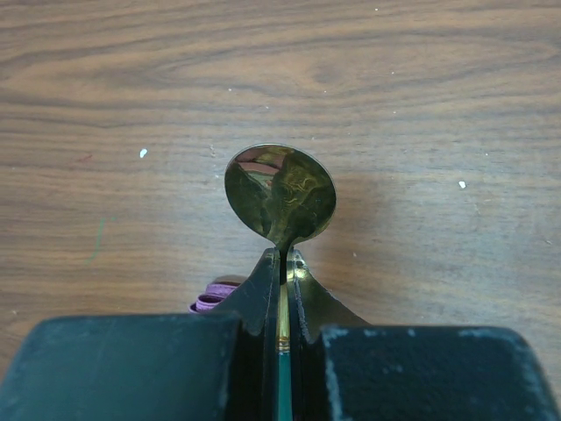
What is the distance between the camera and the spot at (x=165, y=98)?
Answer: 0.216 m
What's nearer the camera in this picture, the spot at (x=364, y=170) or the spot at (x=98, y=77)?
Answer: The spot at (x=364, y=170)
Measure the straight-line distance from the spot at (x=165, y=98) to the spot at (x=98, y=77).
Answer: 0.051 m
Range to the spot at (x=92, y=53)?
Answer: 0.225 m
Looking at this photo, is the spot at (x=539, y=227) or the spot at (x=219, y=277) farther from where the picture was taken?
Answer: The spot at (x=219, y=277)
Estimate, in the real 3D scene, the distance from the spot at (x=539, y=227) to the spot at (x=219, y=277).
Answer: 0.180 m
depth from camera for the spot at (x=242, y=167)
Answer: 0.113 m
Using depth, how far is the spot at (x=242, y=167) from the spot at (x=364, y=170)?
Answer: 0.099 m
